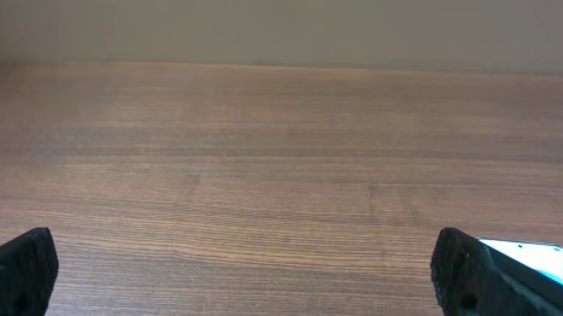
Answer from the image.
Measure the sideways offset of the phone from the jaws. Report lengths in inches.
Maybe 8.9 inches to the right.
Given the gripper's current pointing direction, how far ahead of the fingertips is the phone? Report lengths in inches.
Something like 5.7 inches.
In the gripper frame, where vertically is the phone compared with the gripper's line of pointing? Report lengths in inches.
A correction of 6.2 inches down.
